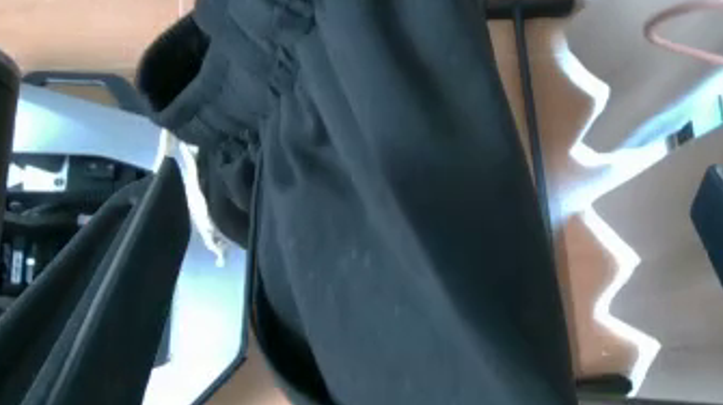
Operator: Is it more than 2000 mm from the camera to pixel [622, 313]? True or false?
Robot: False
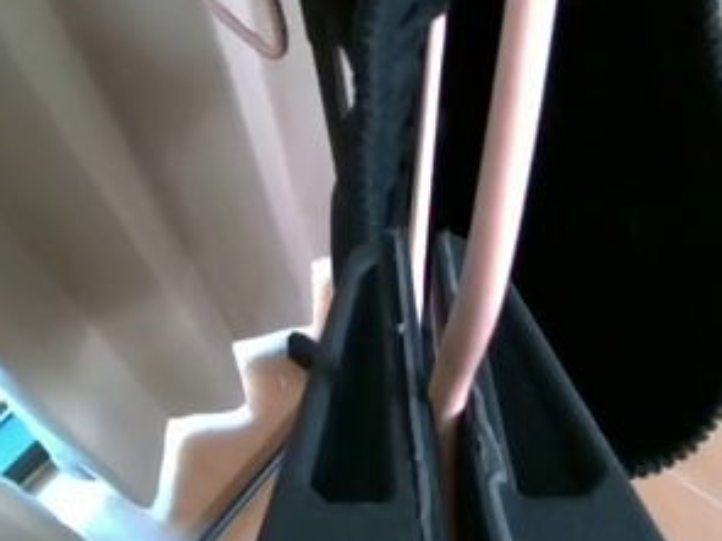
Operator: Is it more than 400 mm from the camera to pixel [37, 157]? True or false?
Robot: True
